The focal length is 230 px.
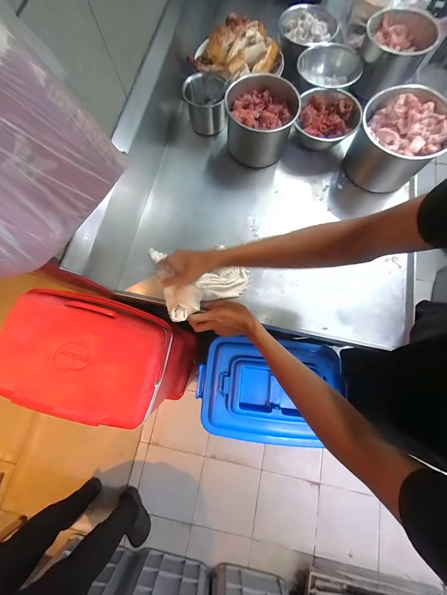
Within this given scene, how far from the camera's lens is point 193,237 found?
601 mm

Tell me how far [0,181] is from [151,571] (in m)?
1.473

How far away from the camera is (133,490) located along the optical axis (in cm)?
108.2

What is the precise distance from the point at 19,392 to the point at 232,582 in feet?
3.943

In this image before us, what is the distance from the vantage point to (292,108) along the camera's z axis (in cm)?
58.1

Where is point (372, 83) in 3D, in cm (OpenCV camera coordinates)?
(39.1, -56.3, 59.5)

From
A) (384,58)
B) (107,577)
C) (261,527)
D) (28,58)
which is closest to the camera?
(28,58)

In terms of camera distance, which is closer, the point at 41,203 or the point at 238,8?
the point at 41,203

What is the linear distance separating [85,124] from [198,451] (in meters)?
1.357

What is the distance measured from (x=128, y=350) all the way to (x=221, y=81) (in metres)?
0.743

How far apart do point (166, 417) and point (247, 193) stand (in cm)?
114.9

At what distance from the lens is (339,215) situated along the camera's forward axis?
578 mm

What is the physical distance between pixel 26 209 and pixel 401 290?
2.249 feet

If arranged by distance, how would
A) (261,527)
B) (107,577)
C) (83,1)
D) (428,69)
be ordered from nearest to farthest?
(83,1) → (107,577) → (261,527) → (428,69)

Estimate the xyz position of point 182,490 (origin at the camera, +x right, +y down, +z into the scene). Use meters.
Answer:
(-0.204, 0.960, 1.128)

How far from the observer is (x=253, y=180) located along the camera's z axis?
23.86 inches

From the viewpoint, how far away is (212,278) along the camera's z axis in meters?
0.518

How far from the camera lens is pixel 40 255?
0.297 metres

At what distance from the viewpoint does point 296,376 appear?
377 mm

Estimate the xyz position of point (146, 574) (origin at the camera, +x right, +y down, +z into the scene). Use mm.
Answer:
(-319, 1154, 941)

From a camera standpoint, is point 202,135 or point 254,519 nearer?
point 202,135

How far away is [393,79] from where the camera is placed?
1.960 ft

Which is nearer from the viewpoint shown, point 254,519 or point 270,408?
point 270,408
